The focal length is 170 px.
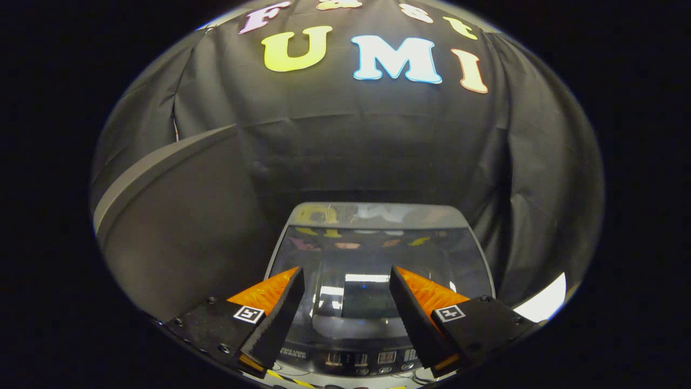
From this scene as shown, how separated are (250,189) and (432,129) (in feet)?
2.295

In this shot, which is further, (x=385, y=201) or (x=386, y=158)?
(x=385, y=201)

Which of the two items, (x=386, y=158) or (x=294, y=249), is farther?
(x=386, y=158)

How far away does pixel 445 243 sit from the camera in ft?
0.916

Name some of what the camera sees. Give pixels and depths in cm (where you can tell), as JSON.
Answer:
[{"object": "black cloth wall", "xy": [378, 140], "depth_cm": 66.7}, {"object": "washing machine", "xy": [378, 292]}, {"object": "control panel", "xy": [356, 359]}]

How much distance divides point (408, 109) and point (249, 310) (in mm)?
762

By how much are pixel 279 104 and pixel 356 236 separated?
666 mm

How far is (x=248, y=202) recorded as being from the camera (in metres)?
0.260

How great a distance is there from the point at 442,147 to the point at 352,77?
510 mm

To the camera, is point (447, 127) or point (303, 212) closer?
point (303, 212)

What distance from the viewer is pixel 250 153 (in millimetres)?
658

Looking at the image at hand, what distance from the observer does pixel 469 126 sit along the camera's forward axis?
585 millimetres

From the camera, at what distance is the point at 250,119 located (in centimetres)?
58.1

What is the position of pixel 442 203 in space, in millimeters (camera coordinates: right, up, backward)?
(485, -40, -826)

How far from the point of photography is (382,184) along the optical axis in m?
0.770

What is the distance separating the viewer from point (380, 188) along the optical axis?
2.565 ft

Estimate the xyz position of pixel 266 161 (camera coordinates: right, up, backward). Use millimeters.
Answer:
(-371, 181, -696)

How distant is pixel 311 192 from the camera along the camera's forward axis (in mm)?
793
